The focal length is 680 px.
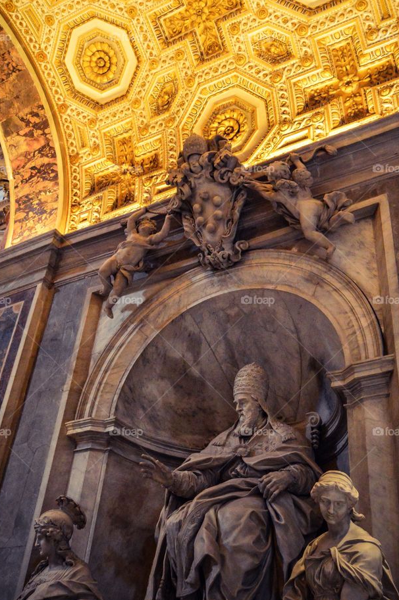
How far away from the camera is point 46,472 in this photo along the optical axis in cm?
646

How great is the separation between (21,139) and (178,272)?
3.40 metres

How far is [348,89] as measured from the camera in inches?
289

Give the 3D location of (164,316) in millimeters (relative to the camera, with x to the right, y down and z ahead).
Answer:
(-356, 170, 6991)

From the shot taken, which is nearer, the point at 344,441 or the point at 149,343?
the point at 344,441

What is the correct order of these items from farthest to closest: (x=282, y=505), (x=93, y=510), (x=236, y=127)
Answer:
(x=236, y=127), (x=93, y=510), (x=282, y=505)

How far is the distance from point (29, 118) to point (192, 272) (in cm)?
365

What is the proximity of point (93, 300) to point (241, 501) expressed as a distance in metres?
3.20

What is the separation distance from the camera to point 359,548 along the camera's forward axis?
3922mm

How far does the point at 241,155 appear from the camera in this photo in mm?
7793

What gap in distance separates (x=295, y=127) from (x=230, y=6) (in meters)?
1.82

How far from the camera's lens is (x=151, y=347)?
22.9 ft

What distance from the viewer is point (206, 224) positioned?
686 centimetres

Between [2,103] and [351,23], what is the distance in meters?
4.67

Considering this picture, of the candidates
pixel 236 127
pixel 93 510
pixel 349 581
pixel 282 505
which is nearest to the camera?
pixel 349 581

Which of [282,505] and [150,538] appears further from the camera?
[150,538]

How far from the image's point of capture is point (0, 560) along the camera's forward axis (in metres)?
6.26

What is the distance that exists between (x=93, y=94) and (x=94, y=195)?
1.39m

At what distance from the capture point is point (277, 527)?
5.04m

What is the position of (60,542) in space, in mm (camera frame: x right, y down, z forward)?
(-1060, 1852, 5297)

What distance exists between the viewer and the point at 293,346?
6638 millimetres

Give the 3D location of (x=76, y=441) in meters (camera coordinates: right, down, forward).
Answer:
(-1.20, 1.37, 6.65)

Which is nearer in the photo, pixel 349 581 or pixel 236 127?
pixel 349 581
